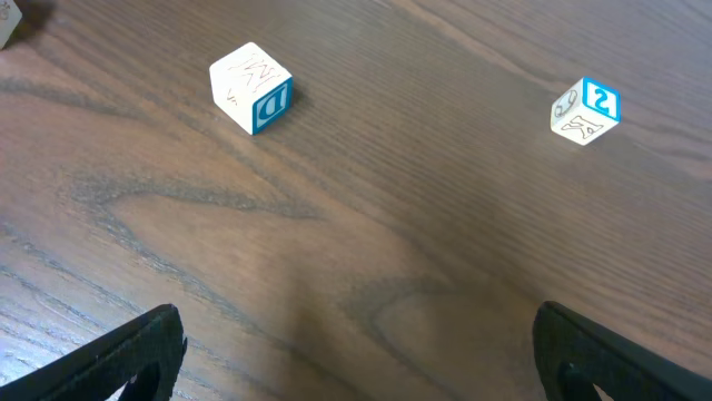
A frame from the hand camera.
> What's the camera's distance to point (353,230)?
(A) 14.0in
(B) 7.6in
B
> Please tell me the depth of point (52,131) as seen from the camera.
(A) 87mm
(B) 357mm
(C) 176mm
C
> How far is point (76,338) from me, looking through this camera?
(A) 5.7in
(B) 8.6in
A
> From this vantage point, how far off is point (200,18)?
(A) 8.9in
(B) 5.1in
A
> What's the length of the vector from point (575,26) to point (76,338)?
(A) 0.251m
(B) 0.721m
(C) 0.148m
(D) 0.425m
D
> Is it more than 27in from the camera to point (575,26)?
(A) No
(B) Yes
A
